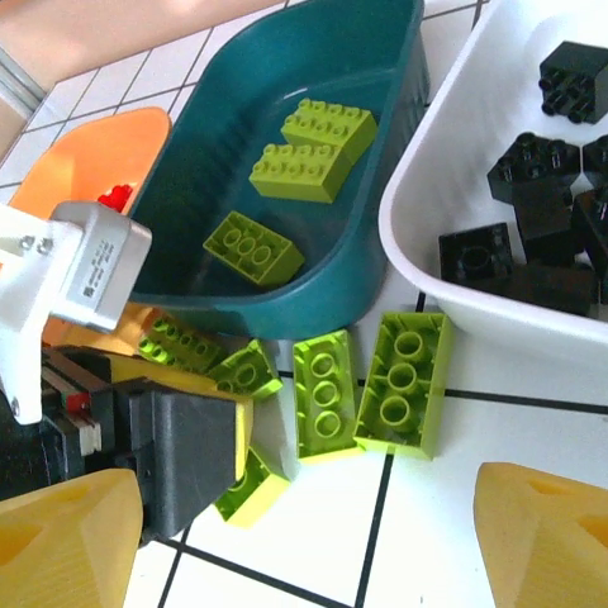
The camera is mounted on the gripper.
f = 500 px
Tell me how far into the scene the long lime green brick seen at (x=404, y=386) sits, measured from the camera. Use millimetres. 235 millimetres.
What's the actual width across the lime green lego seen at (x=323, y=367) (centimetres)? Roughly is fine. 3 centimetres.
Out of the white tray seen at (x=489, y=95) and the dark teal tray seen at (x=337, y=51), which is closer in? The white tray.
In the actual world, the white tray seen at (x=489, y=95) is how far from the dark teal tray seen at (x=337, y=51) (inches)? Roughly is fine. 6 inches.
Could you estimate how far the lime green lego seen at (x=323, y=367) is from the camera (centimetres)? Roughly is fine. 26 centimetres.
